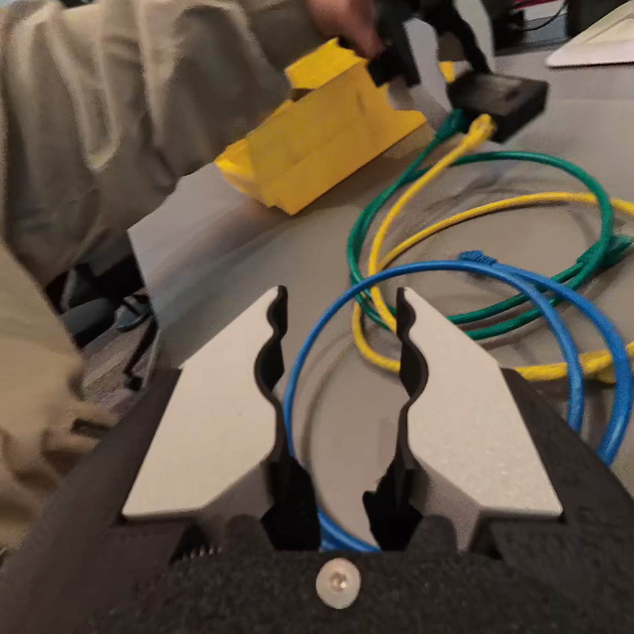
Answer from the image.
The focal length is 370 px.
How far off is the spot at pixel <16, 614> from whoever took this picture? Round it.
The spot at pixel <16, 614> lies at roughly 5 cm from the camera.

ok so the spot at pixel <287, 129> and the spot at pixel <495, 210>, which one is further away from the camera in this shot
Seen from the camera, of the spot at pixel <287, 129> and the spot at pixel <495, 210> the further one is the spot at pixel <287, 129>.

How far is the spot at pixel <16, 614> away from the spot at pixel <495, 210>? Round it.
The segment joining the spot at pixel <16, 614> and the spot at pixel <495, 210> has a length of 33 cm.

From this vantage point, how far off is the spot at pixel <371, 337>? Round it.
Measured from the camera, the spot at pixel <371, 337> is 26 cm away.

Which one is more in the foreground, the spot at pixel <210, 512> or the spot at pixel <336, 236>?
Depth-wise, of the spot at pixel <210, 512> and the spot at pixel <336, 236>, the nearer is the spot at pixel <210, 512>.

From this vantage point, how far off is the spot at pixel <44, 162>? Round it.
Relative to the camera, the spot at pixel <44, 162> sits at a depth of 33 cm.

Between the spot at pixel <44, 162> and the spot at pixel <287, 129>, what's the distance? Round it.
The spot at pixel <44, 162> and the spot at pixel <287, 129> are 22 cm apart.

